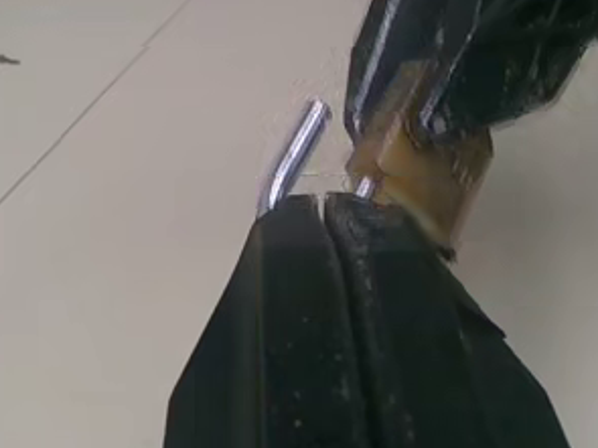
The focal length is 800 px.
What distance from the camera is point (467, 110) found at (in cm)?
12.0

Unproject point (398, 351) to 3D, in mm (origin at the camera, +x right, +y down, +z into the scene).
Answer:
(8, 10, 67)

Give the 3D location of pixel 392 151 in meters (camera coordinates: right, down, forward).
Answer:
(0.013, -0.010, 0.111)

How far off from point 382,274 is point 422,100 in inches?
1.91

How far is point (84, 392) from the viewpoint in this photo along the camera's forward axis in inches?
10.94

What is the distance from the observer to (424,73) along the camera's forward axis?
0.120 m

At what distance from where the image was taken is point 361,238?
0.080 metres

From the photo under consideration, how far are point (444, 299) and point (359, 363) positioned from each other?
12 mm

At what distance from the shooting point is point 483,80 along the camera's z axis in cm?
12.2

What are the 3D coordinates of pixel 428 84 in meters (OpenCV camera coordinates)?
(0.019, -0.021, 0.118)

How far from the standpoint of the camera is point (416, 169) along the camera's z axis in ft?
0.370

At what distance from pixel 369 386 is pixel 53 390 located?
0.779ft

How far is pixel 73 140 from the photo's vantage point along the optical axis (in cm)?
43.0

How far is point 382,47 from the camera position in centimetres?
13.1

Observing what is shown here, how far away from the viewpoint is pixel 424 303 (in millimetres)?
72
